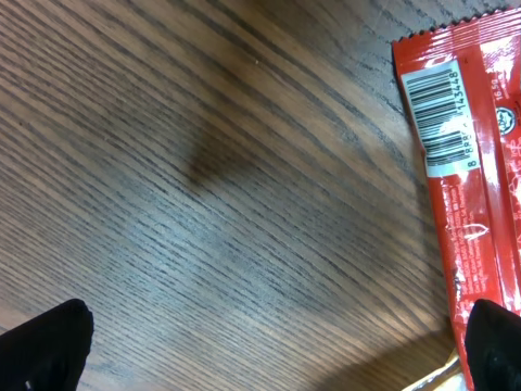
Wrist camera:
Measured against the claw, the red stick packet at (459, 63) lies right.
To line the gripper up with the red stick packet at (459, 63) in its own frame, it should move 5.5 cm to the right and 6.2 cm up.
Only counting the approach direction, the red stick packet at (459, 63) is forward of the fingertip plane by 3.8 cm.
